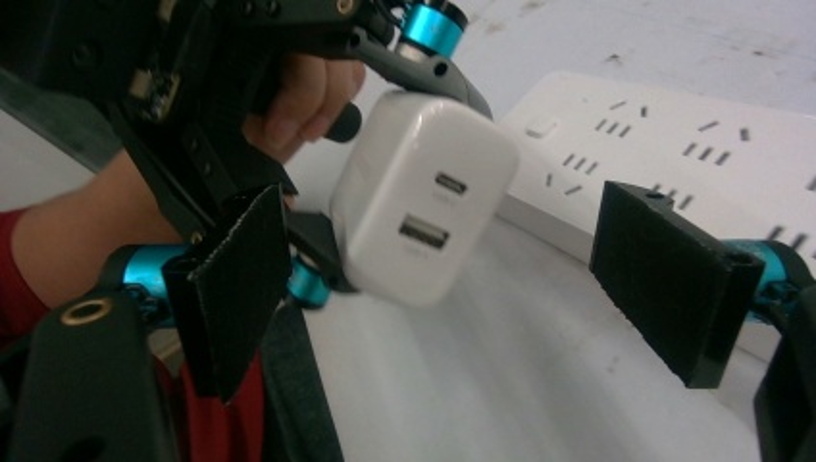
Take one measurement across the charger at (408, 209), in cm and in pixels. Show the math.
Real size ≈ 5.0 cm
Endpoints: (368, 291), (461, 105)
Size in pixels = √((461 - 368)² + (291 - 105)²) = 208 px
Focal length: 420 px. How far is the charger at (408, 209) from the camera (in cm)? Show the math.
Distance = focal length · real size / size in pixels = 420 · 5.0 / 208 = 10.1 cm
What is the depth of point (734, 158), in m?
0.163
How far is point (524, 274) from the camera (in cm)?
21.0
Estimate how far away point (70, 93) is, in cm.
12.7
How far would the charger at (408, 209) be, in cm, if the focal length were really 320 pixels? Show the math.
Distance = focal length · real size / size in pixels = 320 · 5.0 / 208 = 7.7 cm
